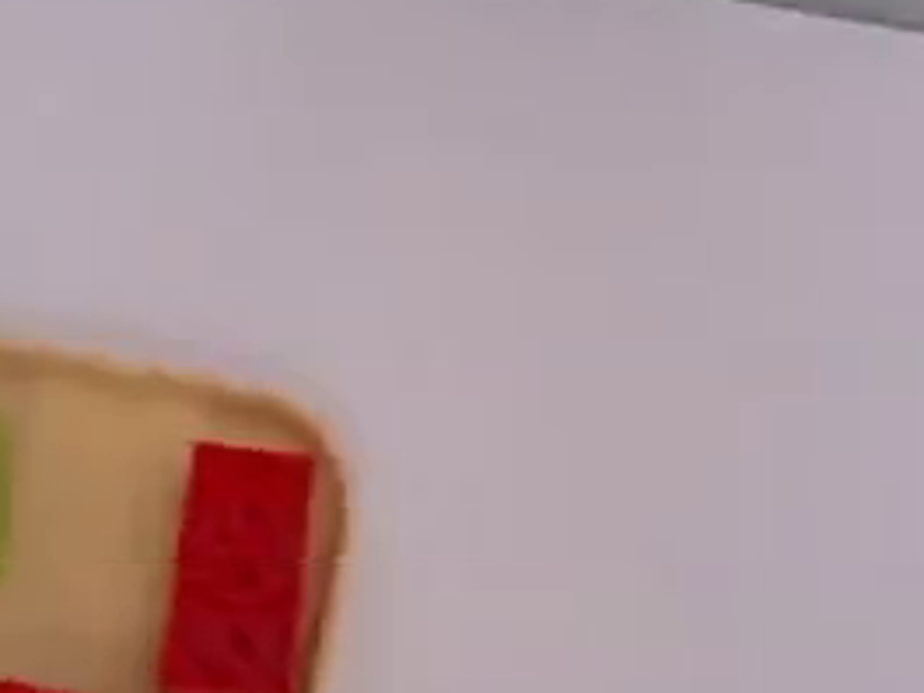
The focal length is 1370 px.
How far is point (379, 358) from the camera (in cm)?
38.4
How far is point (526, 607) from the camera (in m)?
0.357
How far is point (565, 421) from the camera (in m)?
0.380
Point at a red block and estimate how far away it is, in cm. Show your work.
Location: (250, 502)
Endpoints: (175, 574), (304, 585)
Span in the image = √((304 − 175)² + (585 − 574)²) = 129 px
Real span ≈ 3.1 cm
Depth = focal length × real span / span in the image = 1370 × 3.1 / 129 = 32.9 cm
